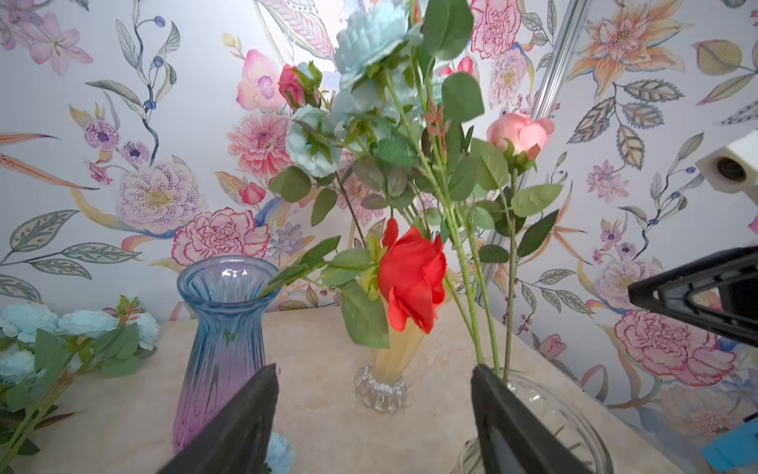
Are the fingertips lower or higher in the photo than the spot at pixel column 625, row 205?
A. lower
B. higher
A

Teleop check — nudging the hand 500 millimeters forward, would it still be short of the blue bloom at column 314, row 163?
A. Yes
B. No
B

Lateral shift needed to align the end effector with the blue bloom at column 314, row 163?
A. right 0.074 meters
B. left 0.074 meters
B

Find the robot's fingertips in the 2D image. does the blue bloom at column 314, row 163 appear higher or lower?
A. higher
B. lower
A

